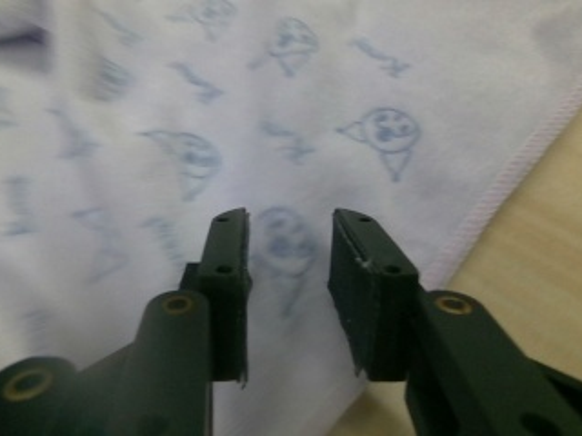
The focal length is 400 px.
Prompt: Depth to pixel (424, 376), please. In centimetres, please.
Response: 7

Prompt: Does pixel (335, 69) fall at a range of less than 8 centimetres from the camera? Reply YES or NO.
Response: NO.

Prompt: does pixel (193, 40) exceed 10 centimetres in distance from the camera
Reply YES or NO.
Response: YES.

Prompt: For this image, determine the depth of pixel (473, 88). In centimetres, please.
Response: 14

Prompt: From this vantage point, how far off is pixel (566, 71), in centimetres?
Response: 14

